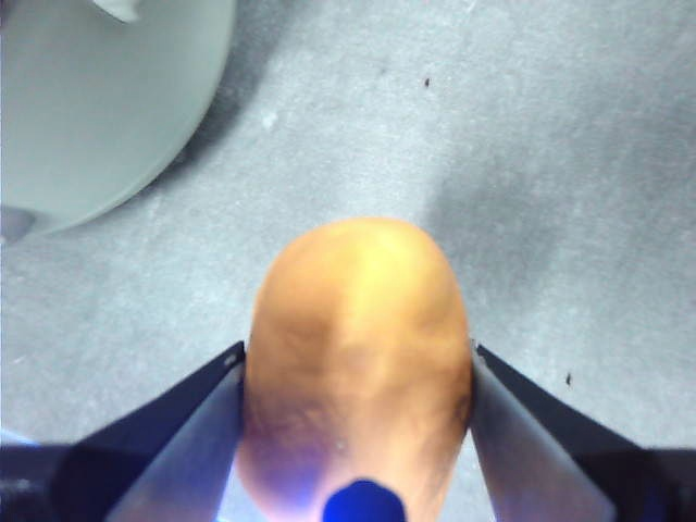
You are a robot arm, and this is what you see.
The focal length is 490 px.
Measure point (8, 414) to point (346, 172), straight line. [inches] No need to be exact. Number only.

10

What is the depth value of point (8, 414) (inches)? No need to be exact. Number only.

11

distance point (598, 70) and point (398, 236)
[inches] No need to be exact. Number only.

8

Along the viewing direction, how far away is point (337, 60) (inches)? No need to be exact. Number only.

10

